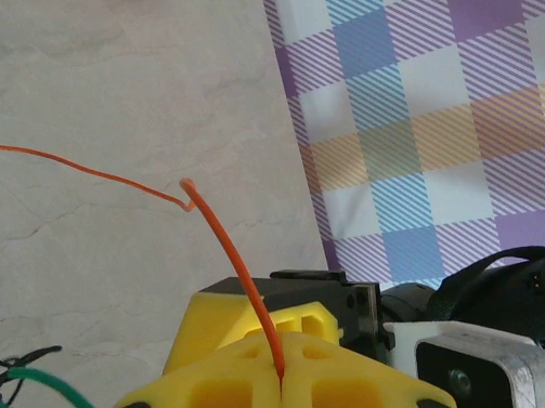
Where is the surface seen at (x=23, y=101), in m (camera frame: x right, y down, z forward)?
(-0.178, -0.074, 0.301)

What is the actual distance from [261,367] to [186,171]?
37.9cm

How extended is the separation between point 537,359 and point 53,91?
0.343 meters

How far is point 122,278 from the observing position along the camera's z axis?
35.1 cm

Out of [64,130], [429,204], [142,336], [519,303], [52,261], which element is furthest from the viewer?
[429,204]

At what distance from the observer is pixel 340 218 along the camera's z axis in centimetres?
74.7

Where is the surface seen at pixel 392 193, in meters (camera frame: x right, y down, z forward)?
(0.198, -0.018, 0.696)

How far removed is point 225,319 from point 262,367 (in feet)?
0.228

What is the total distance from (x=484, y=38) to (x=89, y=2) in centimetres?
51.6

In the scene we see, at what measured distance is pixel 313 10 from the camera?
2.281 feet

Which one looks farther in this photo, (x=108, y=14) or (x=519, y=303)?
(x=108, y=14)

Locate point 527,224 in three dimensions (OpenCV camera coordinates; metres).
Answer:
(0.373, 0.030, 0.614)

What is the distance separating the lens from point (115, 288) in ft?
1.126

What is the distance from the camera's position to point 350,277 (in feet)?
2.502

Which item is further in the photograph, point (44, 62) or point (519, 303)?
point (44, 62)

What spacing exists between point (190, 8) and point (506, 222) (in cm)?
53.1

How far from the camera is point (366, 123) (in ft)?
2.275

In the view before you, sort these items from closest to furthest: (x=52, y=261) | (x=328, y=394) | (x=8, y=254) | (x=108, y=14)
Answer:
(x=328, y=394) < (x=8, y=254) < (x=52, y=261) < (x=108, y=14)

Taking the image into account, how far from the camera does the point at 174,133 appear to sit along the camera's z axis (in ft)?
1.420

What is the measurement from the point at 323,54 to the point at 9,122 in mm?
528

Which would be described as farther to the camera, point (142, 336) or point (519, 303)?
point (142, 336)

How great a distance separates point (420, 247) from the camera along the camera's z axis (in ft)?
2.273

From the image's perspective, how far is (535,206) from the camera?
603mm
